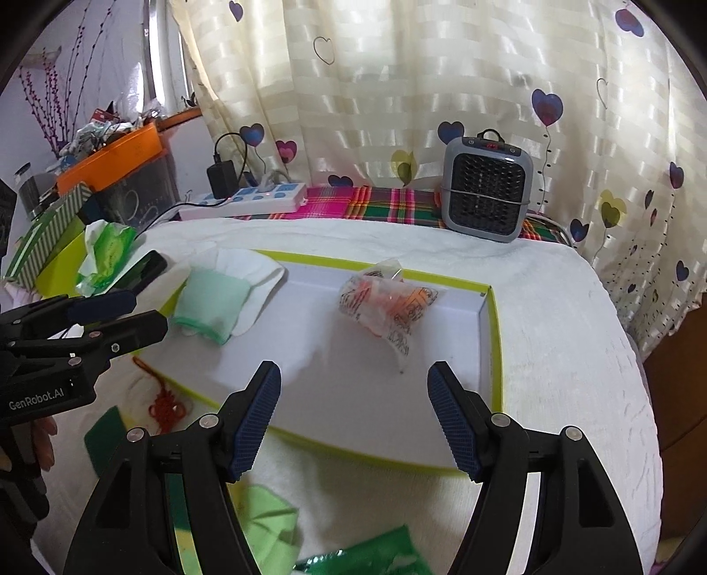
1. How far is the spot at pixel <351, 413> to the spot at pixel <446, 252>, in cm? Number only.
22.3
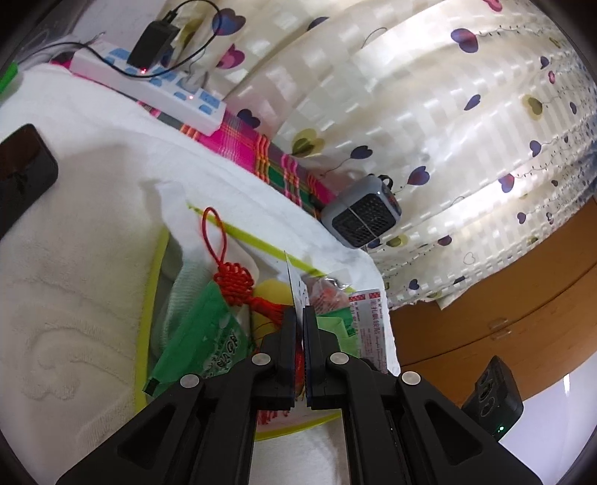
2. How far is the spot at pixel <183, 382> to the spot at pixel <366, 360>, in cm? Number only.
17.3
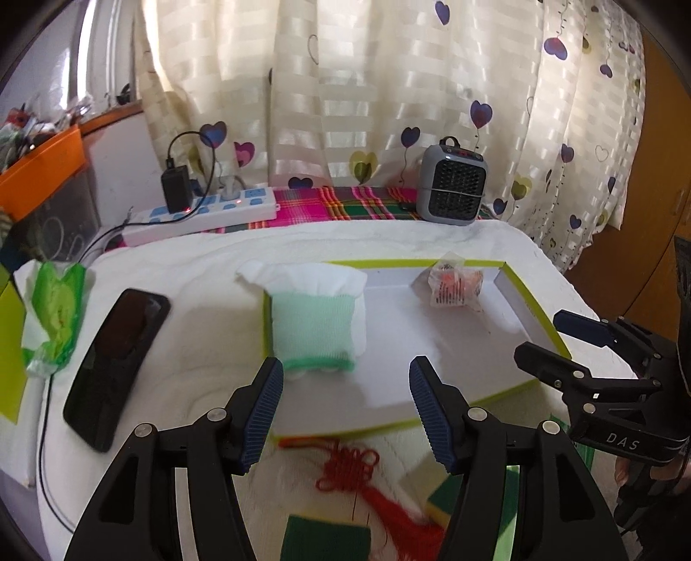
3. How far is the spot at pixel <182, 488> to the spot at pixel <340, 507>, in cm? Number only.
10.8
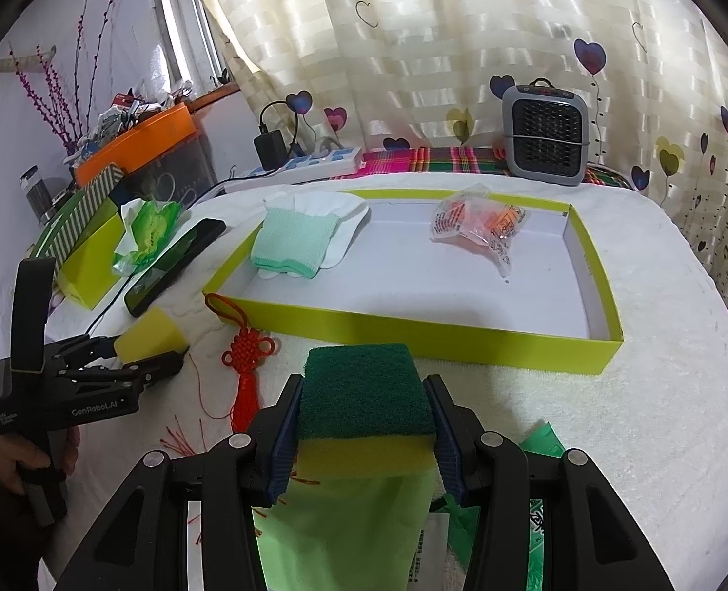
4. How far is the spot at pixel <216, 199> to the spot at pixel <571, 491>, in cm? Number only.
54.9
